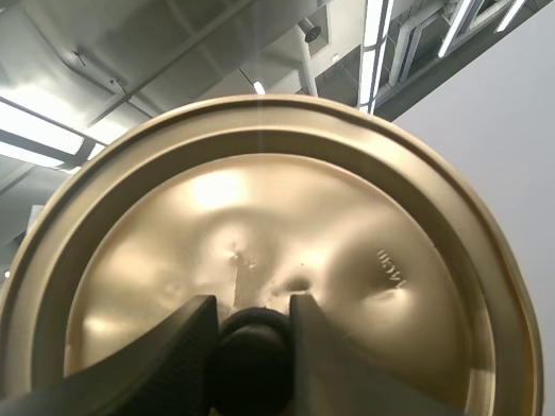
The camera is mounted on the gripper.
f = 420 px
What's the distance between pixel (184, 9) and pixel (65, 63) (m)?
0.33
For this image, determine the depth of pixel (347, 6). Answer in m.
1.52
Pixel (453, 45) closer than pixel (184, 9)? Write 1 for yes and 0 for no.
0
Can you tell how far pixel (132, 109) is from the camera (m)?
1.26
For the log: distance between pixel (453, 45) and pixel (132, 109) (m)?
1.52
